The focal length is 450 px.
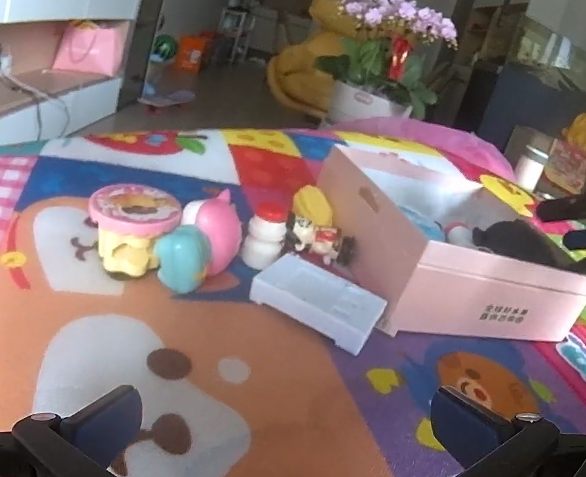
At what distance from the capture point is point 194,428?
0.591 ft

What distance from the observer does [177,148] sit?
0.459 meters

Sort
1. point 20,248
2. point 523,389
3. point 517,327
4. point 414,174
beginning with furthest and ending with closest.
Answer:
point 414,174 → point 517,327 → point 523,389 → point 20,248

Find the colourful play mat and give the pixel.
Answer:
(222,377)

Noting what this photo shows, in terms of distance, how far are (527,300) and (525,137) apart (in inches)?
81.75

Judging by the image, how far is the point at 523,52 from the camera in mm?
2322

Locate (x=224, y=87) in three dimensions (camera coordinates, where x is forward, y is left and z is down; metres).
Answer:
(3.607, 0.562, -1.259)

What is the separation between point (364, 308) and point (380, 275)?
38 millimetres

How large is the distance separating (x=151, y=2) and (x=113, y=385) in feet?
8.578

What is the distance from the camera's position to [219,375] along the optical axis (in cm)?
21.3

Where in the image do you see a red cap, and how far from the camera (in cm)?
(270, 212), 30.1 cm

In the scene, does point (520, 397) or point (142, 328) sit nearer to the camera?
point (142, 328)

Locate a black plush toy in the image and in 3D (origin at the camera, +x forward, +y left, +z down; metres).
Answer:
[520, 243], at (0.365, -0.199, 0.001)

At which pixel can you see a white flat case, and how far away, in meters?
(320, 304), 0.263 meters

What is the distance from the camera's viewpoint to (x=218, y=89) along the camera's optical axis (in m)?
3.489

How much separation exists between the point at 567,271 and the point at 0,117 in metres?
1.568

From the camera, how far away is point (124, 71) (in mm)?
2246

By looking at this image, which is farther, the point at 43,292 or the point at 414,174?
the point at 414,174

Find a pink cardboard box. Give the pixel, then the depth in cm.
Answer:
(484, 298), 29.9 cm

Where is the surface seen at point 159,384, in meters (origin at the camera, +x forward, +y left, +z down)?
(0.196, 0.062, 0.066)

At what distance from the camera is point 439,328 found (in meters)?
0.302

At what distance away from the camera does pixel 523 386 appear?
0.911 ft
